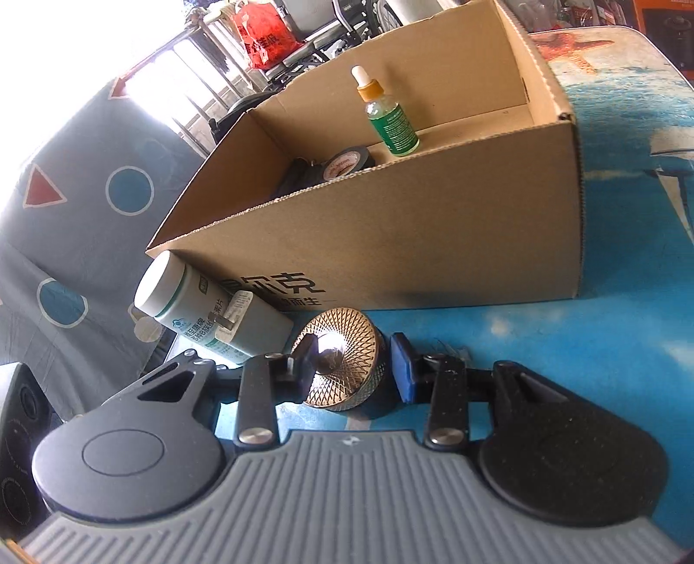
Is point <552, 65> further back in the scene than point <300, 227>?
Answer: Yes
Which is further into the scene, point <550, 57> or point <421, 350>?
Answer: point <550, 57>
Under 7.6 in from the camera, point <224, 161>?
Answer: No
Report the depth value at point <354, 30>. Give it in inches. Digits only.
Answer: 41.3
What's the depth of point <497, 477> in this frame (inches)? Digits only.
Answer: 1.7
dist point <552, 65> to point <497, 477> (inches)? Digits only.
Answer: 16.1
